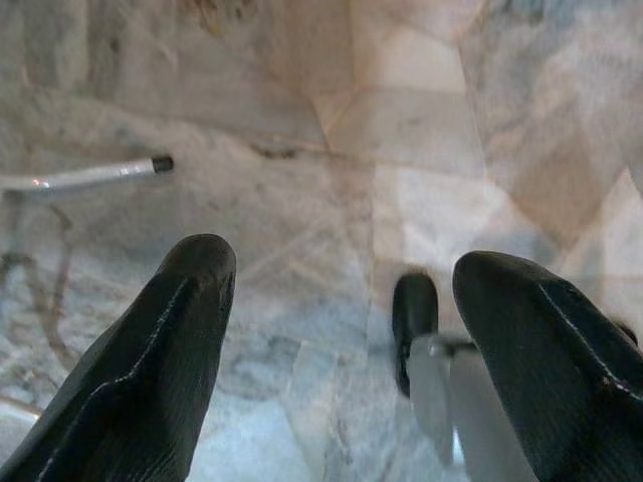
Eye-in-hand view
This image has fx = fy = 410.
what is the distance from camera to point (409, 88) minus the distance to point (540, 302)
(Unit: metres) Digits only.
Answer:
0.572
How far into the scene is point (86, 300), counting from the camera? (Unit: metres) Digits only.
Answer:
0.693
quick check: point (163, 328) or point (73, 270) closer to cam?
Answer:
point (163, 328)
